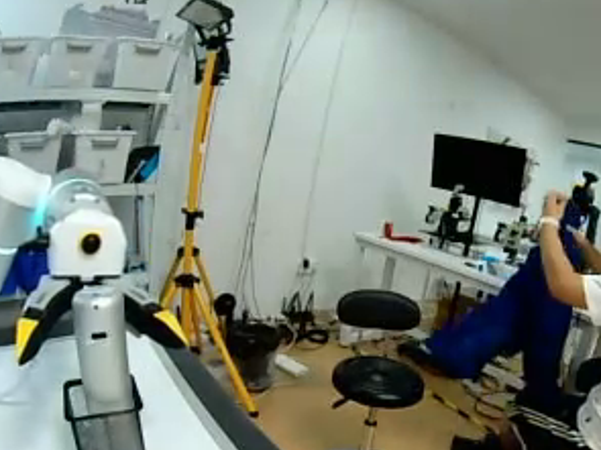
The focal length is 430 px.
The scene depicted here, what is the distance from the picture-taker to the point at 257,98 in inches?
109.78

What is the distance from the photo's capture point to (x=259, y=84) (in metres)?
2.779

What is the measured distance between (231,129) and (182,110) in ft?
1.195

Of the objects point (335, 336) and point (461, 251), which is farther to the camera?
point (335, 336)

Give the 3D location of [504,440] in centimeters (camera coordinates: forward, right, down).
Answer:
(160.8, 90.8, 96.9)

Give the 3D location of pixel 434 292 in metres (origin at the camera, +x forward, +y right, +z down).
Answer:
(3.966, 1.293, 0.637)

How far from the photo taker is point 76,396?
372mm

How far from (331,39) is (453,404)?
260.6cm

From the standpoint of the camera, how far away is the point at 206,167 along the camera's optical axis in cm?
268.4

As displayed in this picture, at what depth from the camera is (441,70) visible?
362.3cm

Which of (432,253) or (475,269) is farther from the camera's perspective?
(432,253)

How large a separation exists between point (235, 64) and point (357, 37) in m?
1.007

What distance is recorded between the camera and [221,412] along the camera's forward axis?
0.523m

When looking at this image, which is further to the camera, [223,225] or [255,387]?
[223,225]

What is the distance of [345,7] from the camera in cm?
298.9

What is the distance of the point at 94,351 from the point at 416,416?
1.936 metres

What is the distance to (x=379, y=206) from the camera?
3.515m

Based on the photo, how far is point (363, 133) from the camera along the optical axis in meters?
3.303

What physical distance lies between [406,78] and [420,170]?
0.837m

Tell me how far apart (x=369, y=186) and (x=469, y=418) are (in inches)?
79.33

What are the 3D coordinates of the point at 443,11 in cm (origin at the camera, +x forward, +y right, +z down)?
(325.7, 104.4, -191.0)

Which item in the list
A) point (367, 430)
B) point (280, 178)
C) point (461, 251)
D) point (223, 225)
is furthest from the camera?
point (280, 178)

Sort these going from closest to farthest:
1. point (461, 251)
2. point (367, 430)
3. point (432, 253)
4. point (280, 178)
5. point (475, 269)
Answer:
1. point (367, 430)
2. point (475, 269)
3. point (432, 253)
4. point (461, 251)
5. point (280, 178)
